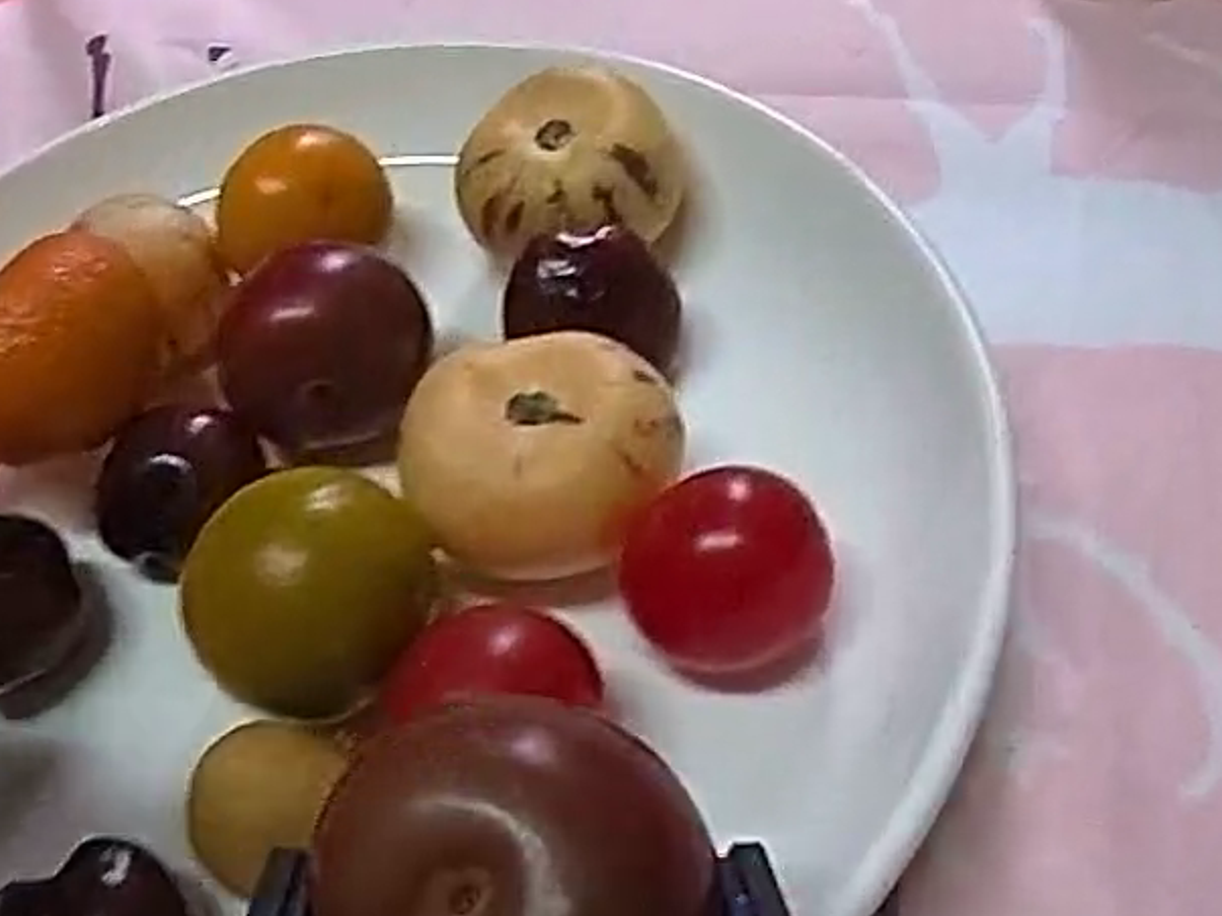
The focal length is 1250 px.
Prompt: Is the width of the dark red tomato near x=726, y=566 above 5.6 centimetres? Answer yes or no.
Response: no

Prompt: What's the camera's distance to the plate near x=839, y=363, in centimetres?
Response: ~21.4 centimetres

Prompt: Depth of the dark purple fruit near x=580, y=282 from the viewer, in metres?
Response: ~0.220 metres

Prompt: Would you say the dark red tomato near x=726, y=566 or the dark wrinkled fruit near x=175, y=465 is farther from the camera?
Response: the dark wrinkled fruit

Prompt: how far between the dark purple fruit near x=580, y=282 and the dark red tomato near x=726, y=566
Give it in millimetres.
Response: ~68 millimetres

